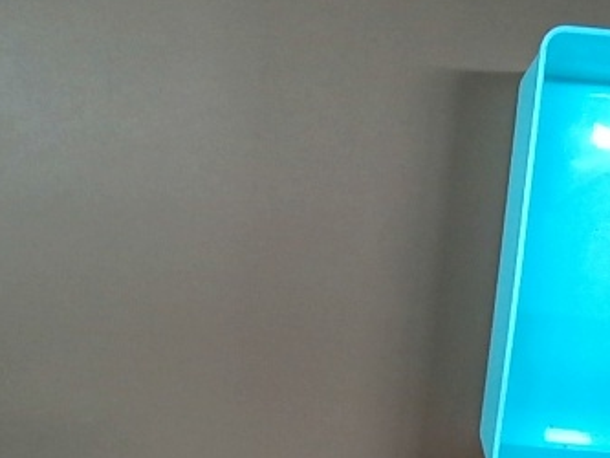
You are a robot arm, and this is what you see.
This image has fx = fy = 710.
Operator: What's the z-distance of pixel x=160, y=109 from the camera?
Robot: 0.581 meters
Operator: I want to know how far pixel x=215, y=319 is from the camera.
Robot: 0.581 meters
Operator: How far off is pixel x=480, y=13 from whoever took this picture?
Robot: 0.562 meters
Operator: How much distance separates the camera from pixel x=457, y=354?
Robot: 0.567 meters
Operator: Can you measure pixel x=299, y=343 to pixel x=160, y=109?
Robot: 0.215 meters
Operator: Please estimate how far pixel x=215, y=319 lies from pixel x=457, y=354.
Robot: 0.199 meters
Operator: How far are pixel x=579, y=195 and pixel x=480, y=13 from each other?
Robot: 0.162 meters
